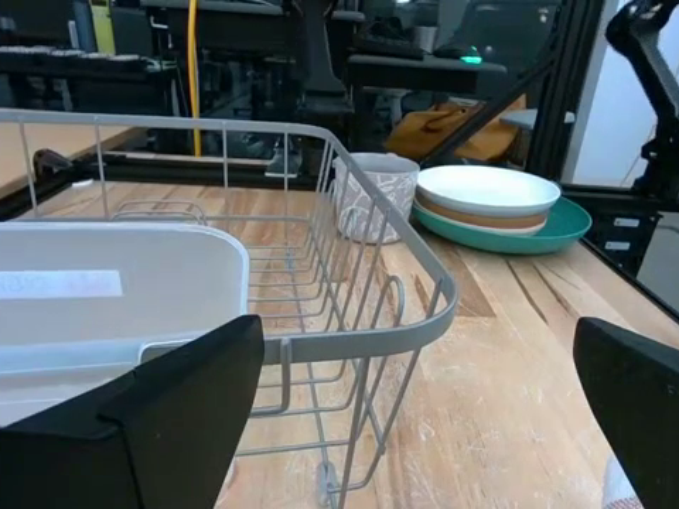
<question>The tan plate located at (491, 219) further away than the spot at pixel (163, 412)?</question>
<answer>yes</answer>
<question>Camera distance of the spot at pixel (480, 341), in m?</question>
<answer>Roughly 0.390 metres from the viewpoint.</answer>
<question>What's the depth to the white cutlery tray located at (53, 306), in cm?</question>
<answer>16.7 centimetres.</answer>
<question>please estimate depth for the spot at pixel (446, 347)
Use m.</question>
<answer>Roughly 0.379 metres.</answer>
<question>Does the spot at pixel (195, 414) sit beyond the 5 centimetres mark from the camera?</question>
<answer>yes</answer>
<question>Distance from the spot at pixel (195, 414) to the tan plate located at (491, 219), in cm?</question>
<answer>They're about 52.7 centimetres apart.</answer>
